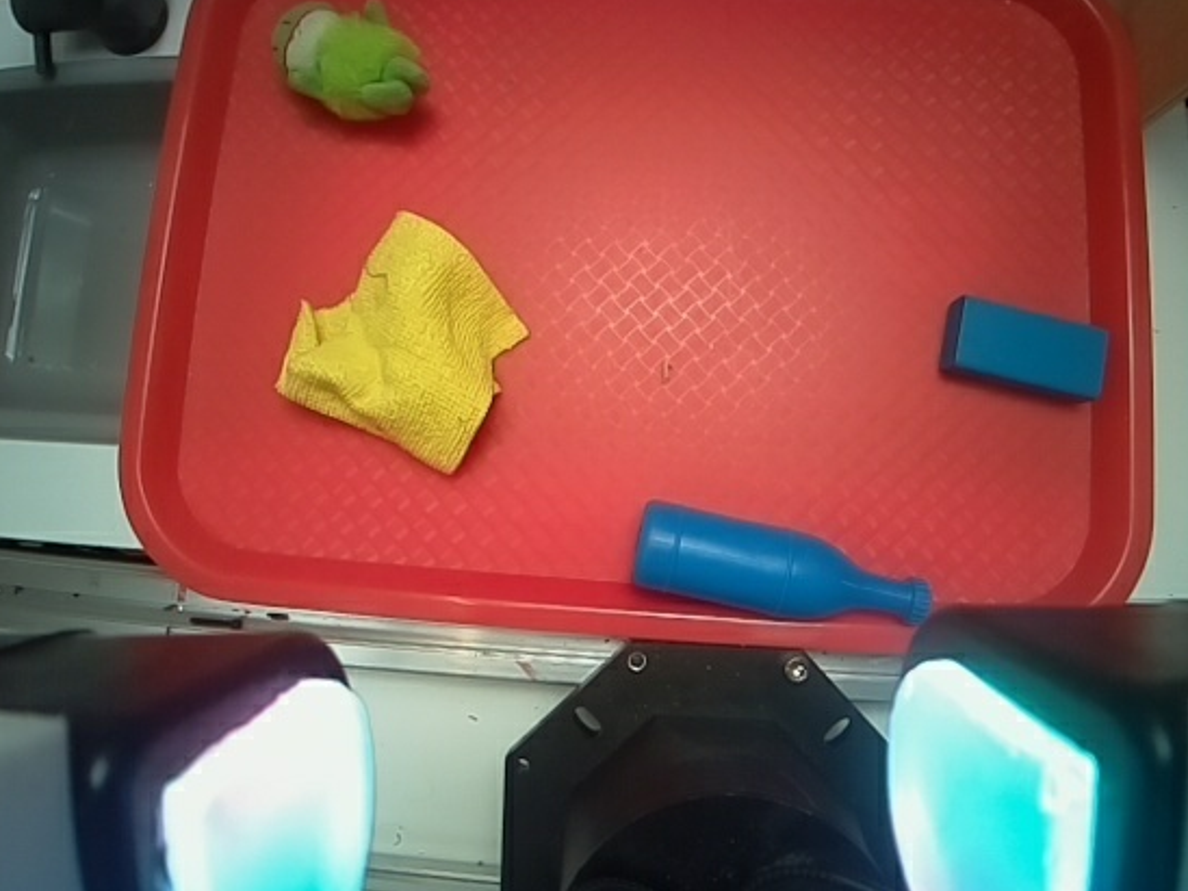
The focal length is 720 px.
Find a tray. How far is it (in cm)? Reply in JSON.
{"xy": [159, 519], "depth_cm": 29.3}
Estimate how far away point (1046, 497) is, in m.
0.297
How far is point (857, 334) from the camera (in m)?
0.306
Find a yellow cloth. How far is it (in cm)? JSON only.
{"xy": [402, 337], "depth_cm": 29.6}
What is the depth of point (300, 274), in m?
0.311
